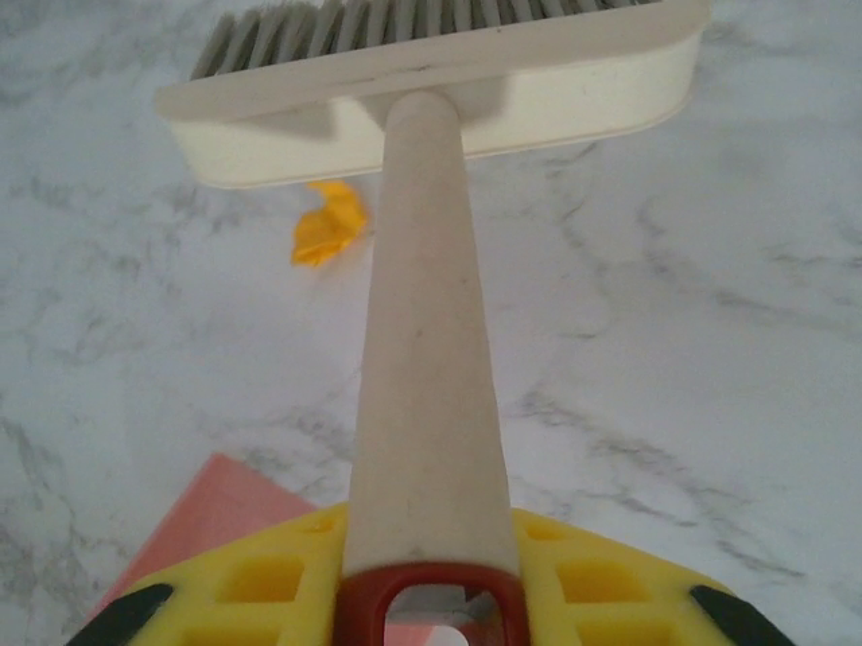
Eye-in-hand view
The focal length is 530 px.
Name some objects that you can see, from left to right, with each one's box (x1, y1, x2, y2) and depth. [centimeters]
pink dustpan: [92, 454, 431, 646]; 28.0 cm
crumpled yellow wrapper: [291, 180, 368, 266]; 28.8 cm

